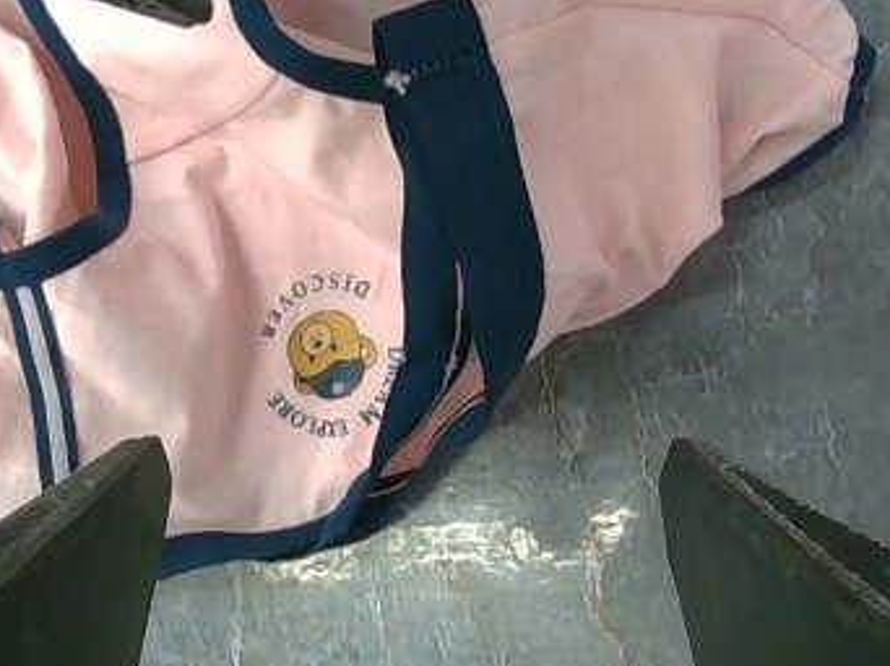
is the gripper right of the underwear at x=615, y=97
No
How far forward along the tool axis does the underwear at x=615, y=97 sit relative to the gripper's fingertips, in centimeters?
Approx. 7 cm
